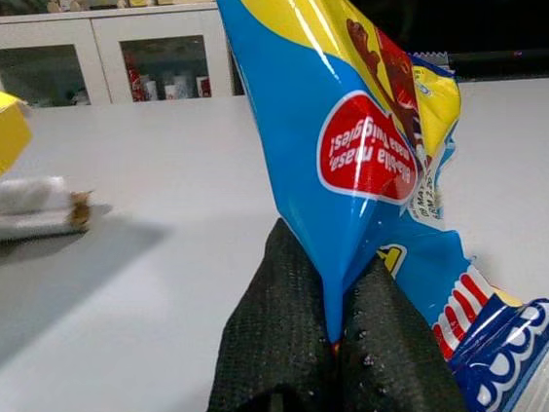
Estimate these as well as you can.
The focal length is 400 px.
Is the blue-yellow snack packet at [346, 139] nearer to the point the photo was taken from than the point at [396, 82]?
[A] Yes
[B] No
A
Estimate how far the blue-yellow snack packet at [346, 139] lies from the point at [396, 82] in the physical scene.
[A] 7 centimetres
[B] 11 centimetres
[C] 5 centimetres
C
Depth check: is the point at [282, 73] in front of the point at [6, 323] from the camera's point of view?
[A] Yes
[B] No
A
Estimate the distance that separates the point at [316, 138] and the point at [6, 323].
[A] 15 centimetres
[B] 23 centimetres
B
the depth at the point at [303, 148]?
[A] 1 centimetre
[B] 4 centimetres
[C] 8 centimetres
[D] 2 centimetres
C
